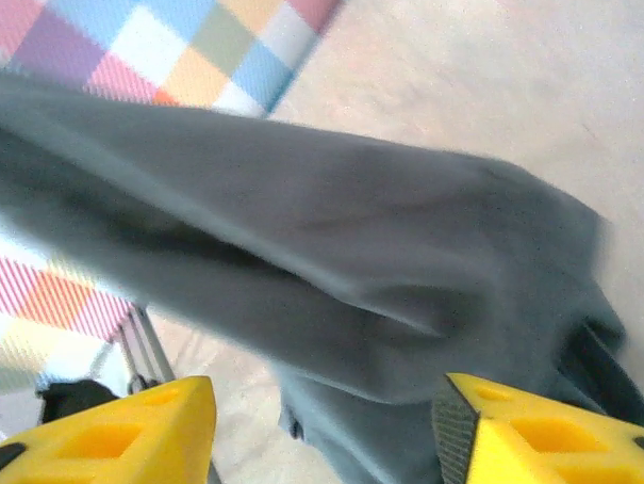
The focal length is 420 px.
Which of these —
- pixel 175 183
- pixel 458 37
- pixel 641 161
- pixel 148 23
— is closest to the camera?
pixel 175 183

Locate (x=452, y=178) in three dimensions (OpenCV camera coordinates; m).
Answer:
(0.053, -0.026, 0.170)

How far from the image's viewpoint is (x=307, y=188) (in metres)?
0.146

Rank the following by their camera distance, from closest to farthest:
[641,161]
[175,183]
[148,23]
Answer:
[175,183] → [641,161] → [148,23]

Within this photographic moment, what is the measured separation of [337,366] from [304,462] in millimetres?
257

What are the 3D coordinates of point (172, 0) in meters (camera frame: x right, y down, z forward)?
(-0.232, -0.375, 0.640)

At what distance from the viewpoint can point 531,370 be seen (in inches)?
7.44

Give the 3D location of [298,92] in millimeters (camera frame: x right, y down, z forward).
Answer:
(-39, -251, 698)

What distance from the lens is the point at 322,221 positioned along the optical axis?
146mm

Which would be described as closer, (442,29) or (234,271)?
(234,271)

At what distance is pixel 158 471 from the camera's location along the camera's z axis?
0.211ft

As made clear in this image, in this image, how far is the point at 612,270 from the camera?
0.275 meters

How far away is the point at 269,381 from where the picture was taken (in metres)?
0.440

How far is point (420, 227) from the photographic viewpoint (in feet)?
0.535

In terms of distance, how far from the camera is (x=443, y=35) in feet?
1.659

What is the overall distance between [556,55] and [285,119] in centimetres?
40.8

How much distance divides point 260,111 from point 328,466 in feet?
2.031

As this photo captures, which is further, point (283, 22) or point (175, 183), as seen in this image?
point (283, 22)

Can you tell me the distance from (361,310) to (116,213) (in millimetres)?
96

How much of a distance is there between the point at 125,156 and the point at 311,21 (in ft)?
2.473

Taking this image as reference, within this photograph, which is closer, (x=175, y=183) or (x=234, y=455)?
(x=175, y=183)

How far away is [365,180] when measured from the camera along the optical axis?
6.13 inches

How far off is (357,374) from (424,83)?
41.8 cm
